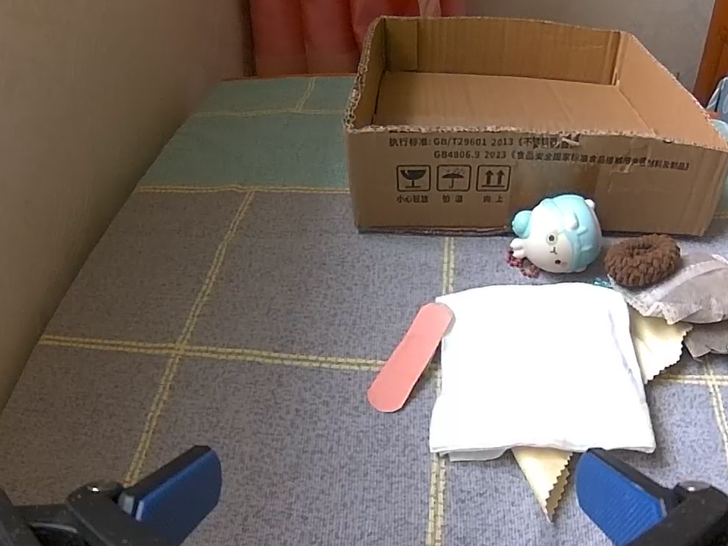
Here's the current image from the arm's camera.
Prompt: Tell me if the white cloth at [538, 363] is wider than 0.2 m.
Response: No

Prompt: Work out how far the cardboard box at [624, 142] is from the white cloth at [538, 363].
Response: ~0.148 m

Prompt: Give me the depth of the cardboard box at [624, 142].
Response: ~0.293 m

